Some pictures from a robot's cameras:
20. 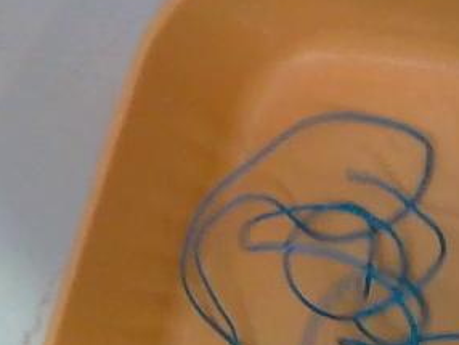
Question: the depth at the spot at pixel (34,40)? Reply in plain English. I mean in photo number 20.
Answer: Roughly 35.3 cm from the viewpoint.

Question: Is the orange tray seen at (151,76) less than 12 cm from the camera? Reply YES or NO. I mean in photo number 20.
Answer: NO

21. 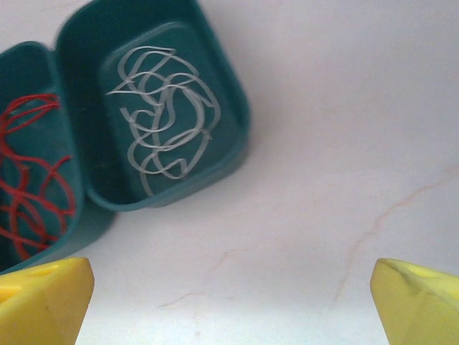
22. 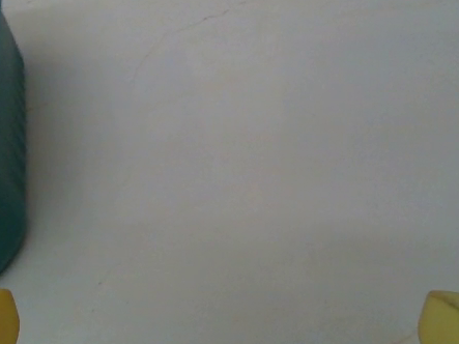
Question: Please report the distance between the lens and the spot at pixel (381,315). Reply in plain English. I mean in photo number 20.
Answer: Roughly 22.4 cm from the viewpoint.

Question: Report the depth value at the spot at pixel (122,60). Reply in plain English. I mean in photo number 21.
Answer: The spot at pixel (122,60) sits about 35.4 cm away.

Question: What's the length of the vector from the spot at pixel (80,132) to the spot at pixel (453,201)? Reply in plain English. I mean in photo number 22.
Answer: Roughly 22.1 cm in a straight line.

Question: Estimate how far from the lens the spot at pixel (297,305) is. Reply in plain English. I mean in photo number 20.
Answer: Estimated at 24.0 cm.

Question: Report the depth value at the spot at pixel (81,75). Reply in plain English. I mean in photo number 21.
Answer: The camera is 32.7 cm from the spot at pixel (81,75).

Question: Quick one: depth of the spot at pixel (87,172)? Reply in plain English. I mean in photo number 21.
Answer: Around 25.5 cm.

